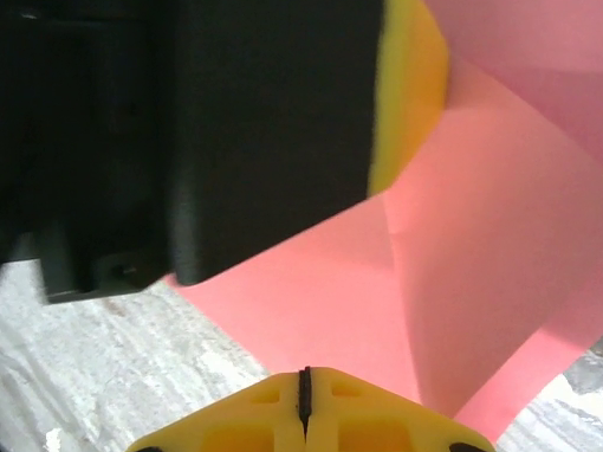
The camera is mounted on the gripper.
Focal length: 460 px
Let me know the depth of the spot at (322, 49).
2.6 inches.
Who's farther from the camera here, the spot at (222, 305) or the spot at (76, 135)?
The spot at (222, 305).
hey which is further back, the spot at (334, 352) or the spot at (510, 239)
The spot at (334, 352).
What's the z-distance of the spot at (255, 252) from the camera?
2.9 inches.
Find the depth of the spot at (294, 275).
5.6 inches.
